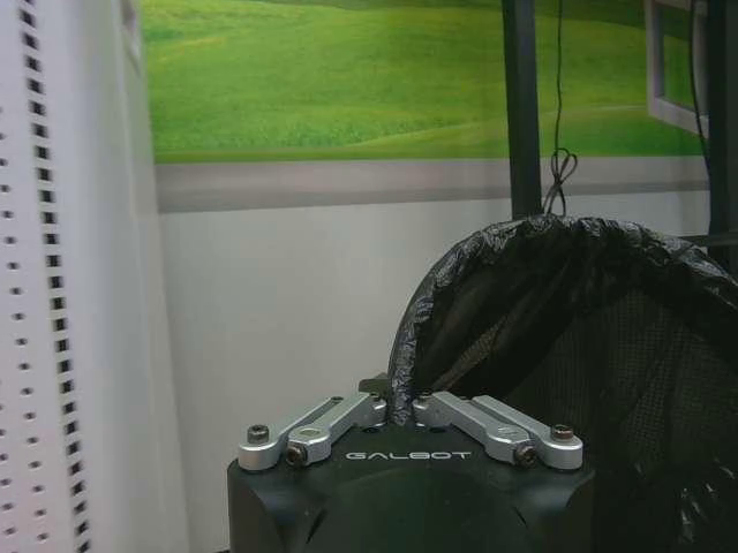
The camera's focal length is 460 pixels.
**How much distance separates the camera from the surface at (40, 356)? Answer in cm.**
I'd estimate 29.2 cm.

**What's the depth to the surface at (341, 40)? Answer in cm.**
86.3 cm from the camera.

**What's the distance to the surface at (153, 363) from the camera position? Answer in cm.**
It's roughly 49.7 cm from the lens.

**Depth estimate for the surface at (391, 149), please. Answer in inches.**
Somewhere near 35.4 in.

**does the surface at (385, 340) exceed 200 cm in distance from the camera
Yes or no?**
no

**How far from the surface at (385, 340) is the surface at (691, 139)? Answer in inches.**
35.8 in

